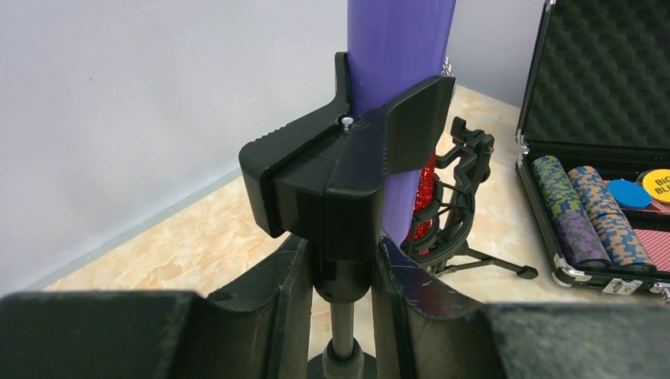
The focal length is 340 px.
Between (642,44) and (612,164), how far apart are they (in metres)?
0.162

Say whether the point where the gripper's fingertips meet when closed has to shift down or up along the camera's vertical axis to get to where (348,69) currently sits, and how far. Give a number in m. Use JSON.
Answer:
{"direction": "up", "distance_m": 0.060}

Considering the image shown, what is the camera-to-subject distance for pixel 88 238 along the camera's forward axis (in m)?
0.436

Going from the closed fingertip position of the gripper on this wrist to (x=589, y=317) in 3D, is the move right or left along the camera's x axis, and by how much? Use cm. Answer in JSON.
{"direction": "right", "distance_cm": 2.3}

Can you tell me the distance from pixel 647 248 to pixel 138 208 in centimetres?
64.1

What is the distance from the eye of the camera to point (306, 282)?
0.102m

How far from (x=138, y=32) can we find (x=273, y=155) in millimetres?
381

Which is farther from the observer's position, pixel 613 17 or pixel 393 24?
pixel 613 17

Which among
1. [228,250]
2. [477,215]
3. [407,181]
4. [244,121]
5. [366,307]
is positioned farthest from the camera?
[244,121]

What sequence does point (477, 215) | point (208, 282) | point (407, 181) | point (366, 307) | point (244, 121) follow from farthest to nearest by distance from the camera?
point (244, 121) → point (477, 215) → point (208, 282) → point (366, 307) → point (407, 181)

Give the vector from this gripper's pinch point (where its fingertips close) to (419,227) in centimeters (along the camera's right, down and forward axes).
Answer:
(5.2, 0.6, 7.7)

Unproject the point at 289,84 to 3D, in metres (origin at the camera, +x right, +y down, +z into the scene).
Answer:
(-0.083, -0.172, 0.555)

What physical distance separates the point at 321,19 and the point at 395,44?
48.8cm

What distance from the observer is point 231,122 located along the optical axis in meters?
0.511

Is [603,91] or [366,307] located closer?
[366,307]

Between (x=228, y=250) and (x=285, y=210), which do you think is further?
(x=228, y=250)

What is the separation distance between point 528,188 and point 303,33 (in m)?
0.399

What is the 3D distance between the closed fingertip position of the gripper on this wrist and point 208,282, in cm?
30.1

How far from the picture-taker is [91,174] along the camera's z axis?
40.3 centimetres

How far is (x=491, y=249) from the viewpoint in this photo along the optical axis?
16.58 inches

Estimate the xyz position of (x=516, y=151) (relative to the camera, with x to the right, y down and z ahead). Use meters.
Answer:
(0.289, -0.062, 0.558)

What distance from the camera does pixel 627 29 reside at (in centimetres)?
44.2

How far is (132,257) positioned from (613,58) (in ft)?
2.234

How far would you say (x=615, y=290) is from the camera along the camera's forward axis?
355 mm

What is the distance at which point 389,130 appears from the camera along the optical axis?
0.107m

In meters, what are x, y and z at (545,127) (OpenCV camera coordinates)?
(0.303, -0.092, 0.501)

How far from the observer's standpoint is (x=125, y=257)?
1.371 feet
